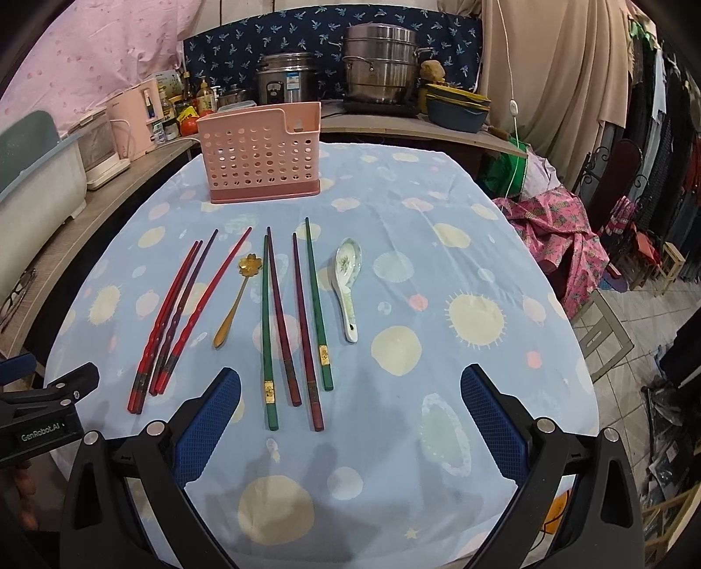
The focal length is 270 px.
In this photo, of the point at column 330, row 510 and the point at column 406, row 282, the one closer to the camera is the point at column 330, row 510.
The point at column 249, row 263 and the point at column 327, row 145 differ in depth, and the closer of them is the point at column 249, row 263.
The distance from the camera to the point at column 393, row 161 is 52.8 centimetres.
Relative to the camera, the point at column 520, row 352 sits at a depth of 22.8 centimetres.
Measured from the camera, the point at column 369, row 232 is 33.7 centimetres away.
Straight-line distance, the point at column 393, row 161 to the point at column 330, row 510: 58.8 centimetres.
